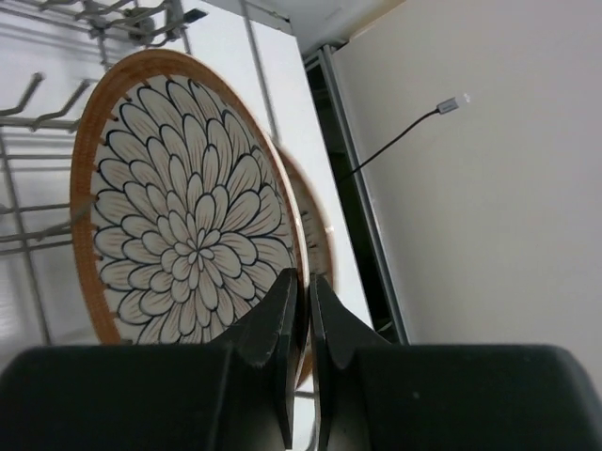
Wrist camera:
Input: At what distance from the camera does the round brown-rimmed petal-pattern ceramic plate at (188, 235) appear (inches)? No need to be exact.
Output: 9 inches
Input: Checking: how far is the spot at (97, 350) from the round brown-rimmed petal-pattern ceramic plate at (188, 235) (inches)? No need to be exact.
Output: 8 inches
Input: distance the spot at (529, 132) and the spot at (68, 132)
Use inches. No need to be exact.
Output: 26 inches
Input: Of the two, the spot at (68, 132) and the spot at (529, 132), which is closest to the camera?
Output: the spot at (68, 132)
